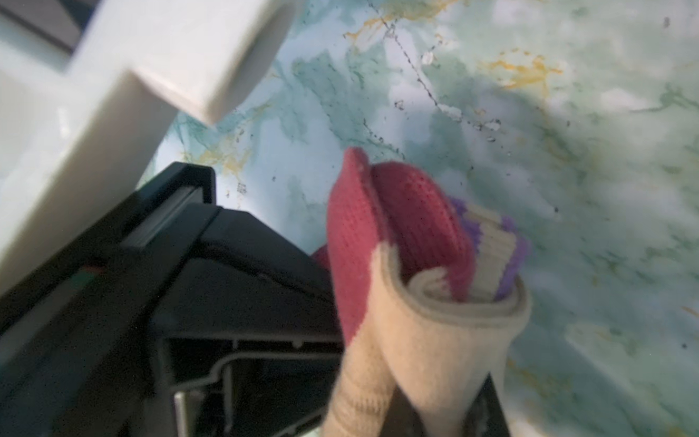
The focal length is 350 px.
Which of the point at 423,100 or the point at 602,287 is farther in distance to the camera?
the point at 423,100

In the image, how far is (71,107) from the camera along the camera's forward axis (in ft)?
0.24

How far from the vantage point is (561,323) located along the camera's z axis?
9.7 cm

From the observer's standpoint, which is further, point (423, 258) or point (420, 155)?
point (420, 155)

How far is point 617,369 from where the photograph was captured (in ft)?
0.28

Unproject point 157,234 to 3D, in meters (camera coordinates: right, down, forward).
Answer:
(-0.050, 0.003, 0.113)

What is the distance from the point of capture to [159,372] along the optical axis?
0.315 ft

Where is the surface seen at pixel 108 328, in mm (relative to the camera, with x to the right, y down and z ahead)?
(-46, 20, 87)

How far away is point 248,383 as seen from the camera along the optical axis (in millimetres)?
127

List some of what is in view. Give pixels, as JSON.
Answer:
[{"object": "socks", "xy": [425, 305]}]

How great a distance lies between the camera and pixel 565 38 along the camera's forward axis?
0.09m

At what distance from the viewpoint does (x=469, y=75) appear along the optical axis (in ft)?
0.36

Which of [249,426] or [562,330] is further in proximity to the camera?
[249,426]

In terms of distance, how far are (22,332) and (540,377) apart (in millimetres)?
122

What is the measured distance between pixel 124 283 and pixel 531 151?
10.9 centimetres

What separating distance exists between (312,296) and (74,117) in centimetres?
6.6

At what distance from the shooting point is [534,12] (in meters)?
0.09

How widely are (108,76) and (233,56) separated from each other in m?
0.02
